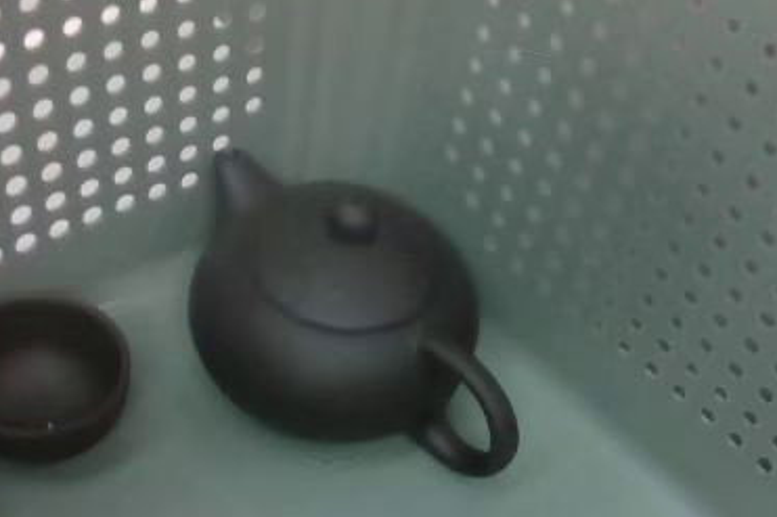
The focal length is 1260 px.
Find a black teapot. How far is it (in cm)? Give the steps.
Position in the image: (329, 298)
Opposite edges: (195, 276), (476, 341)
Size in pixels = √((476 − 195)² + (341 − 276)²) = 288 px
True size ≈ 8.0 cm
Distance = focal length × true size / size in pixels = 1260 × 8.0 / 288 = 35.0 cm
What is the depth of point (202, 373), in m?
0.363
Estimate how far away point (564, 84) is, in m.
0.323
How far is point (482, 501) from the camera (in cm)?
35.5
